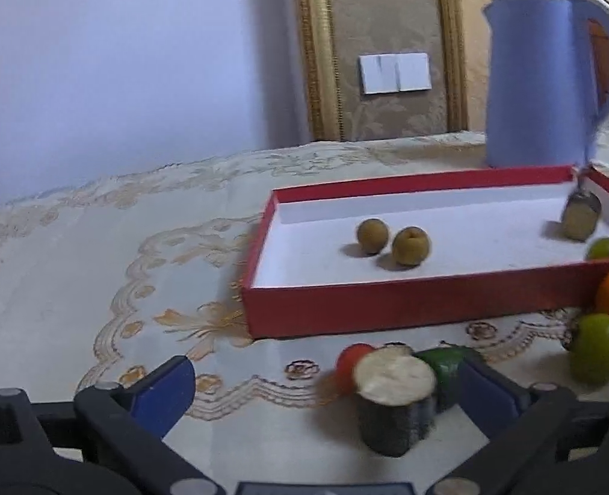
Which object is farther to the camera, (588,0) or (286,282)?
(588,0)

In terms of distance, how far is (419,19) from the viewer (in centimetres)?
92.9

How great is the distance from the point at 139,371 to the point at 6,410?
16.9 centimetres

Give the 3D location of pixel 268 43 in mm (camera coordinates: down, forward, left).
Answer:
(-465, 951, 86)

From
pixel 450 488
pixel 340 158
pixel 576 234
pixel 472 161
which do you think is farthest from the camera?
pixel 340 158

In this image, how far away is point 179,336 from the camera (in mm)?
271

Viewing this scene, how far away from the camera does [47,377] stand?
9.56 inches

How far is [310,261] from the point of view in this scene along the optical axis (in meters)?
0.345

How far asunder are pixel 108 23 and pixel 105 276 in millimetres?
742

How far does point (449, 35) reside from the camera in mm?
953

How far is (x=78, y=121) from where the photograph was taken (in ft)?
2.911

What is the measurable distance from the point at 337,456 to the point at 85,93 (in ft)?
3.150

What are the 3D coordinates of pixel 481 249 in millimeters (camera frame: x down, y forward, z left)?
(1, 330, -137)

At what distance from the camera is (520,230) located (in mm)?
349

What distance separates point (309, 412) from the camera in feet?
0.666

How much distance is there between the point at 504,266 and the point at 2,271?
48.7 cm

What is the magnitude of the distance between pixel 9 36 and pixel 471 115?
1.151 meters

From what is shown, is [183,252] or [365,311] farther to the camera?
[183,252]

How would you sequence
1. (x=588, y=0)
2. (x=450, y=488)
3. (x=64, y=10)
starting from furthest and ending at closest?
(x=64, y=10)
(x=588, y=0)
(x=450, y=488)

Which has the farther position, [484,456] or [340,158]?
[340,158]

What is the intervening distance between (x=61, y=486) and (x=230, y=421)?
15.3 cm

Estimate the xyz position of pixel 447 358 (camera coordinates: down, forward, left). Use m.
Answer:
(0.049, 0.189, -0.063)

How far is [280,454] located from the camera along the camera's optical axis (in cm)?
18.1
